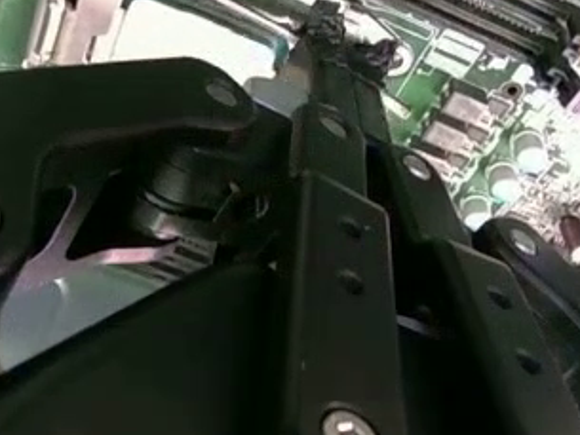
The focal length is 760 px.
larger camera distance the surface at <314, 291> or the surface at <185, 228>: The surface at <185, 228>.
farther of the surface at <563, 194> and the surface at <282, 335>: The surface at <563, 194>.
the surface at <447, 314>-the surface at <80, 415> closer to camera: The surface at <80, 415>.
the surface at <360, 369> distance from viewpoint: 7.2 cm.
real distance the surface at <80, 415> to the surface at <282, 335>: 2.0 cm.
